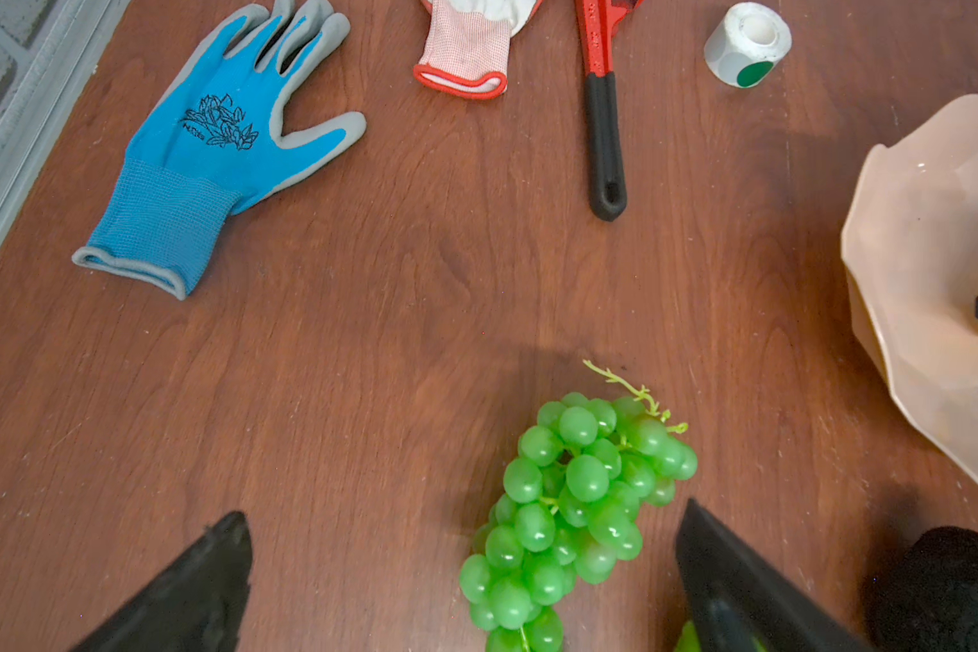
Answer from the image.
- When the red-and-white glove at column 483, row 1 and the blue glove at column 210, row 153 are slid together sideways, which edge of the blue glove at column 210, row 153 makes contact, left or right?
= right
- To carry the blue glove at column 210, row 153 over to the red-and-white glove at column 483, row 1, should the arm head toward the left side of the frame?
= no
